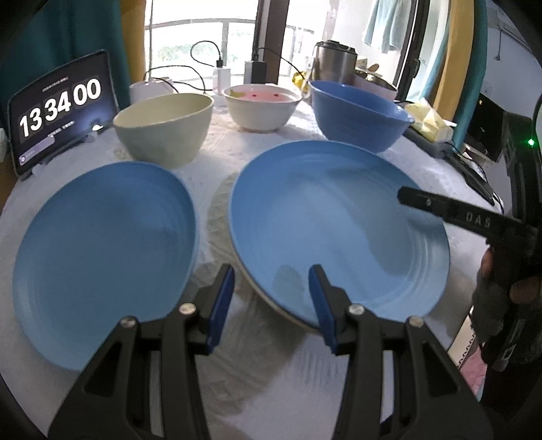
Relative to the camera, is pixel (230, 378) farther off than pixel (132, 143)? Return JSON.
Answer: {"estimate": false}
I'd like the distance from the camera to pixel (378, 185). (in m) Return JSON.
Answer: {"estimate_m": 0.202}
I'd like the distance from the camera to pixel (428, 302). (in m) Return JSON.
Answer: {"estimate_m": 0.102}
Quick check: how far is pixel (428, 302) from pixel (378, 185), in m? Return JSON.
Answer: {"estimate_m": 0.136}
Which object, pixel (241, 292) or pixel (200, 206), has more distance to the camera? Return JSON.
Answer: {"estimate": "pixel (200, 206)"}
